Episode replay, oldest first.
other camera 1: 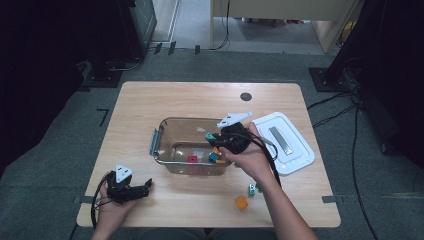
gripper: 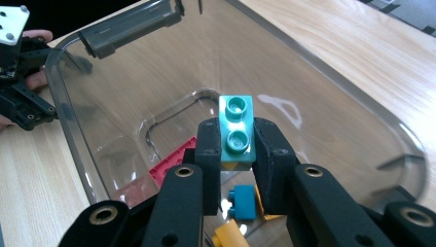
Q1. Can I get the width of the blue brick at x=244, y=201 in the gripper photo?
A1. Maybe 2.2 cm.

